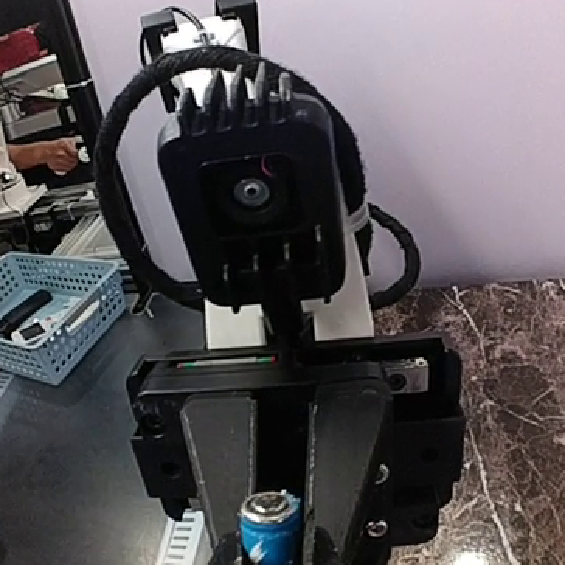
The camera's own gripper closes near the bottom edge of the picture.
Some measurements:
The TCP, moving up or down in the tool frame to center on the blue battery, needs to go 16 mm up.
